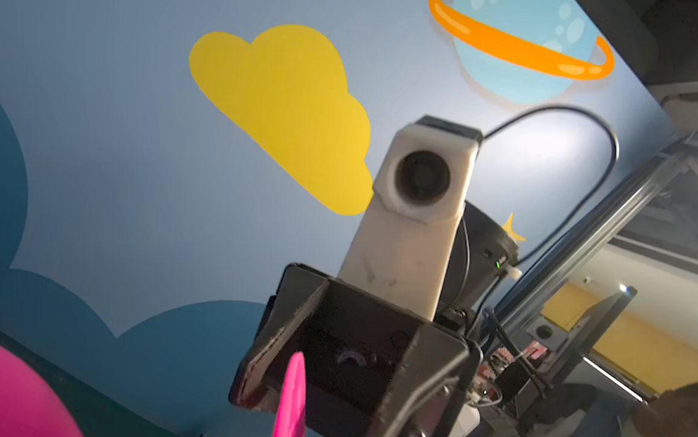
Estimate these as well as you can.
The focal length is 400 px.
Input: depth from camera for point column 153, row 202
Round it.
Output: 25 inches
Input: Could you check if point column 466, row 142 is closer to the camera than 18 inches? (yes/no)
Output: yes
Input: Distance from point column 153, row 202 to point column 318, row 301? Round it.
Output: 21 inches
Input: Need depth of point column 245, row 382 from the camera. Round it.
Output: 7 inches
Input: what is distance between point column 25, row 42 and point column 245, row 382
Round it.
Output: 25 inches
